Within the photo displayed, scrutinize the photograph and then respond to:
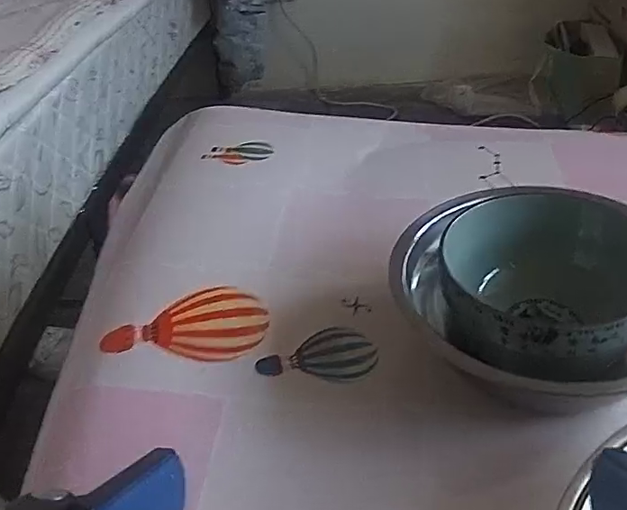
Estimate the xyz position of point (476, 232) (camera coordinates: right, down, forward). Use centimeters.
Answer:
(8.5, -1.2, 34.7)

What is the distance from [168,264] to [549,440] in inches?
9.90

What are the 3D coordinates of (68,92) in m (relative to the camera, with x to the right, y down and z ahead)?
(-0.343, -0.228, 0.877)

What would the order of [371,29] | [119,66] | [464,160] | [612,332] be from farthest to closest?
[371,29], [119,66], [464,160], [612,332]

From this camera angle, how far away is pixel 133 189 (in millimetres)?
534

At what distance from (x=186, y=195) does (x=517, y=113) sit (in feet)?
4.336

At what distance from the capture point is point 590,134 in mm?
547

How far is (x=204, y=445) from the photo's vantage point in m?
0.304

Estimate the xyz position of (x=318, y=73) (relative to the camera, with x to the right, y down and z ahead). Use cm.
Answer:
(0.8, -51.4, 186.0)

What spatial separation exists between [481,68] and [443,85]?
12.7 cm

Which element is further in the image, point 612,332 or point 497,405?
point 497,405

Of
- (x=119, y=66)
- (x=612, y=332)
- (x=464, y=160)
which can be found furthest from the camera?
(x=119, y=66)

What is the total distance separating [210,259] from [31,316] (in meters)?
0.438

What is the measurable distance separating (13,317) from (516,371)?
24.46 inches

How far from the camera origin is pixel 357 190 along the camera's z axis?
19.17 inches

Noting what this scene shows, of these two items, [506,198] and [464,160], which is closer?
[506,198]

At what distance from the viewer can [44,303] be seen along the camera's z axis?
0.791 m

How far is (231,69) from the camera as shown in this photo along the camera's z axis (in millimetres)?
1713

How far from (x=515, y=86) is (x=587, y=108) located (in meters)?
0.290

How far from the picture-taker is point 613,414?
0.297m

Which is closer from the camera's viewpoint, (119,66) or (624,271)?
(624,271)

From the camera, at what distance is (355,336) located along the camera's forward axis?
0.361 metres

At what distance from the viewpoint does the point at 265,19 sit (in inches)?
68.34
